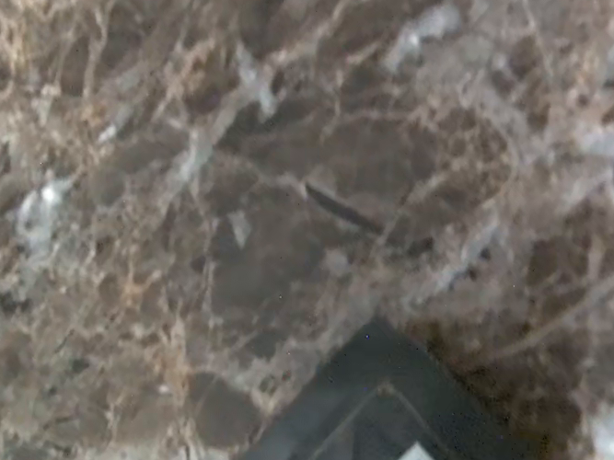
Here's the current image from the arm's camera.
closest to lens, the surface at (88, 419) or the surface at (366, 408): the surface at (366, 408)
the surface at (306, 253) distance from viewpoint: 12.1 cm
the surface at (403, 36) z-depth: 10.8 cm
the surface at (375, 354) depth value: 11.8 cm
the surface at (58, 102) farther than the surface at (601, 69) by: 4.2 cm
